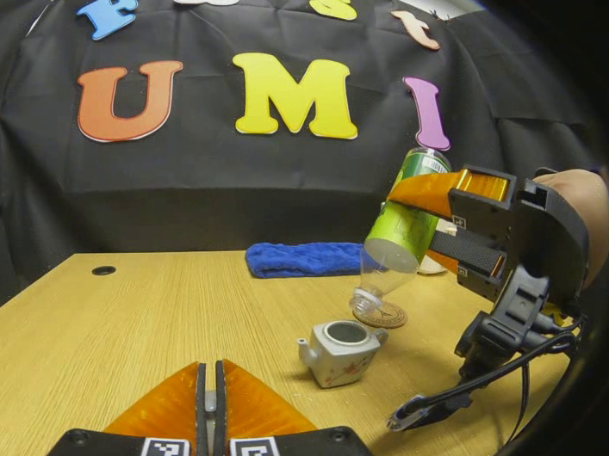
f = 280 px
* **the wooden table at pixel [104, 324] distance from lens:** 0.27 m
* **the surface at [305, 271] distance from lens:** 0.56 m
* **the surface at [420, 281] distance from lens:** 0.56 m
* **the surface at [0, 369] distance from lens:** 0.11 m
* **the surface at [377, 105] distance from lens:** 0.77 m
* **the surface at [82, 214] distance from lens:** 0.53 m
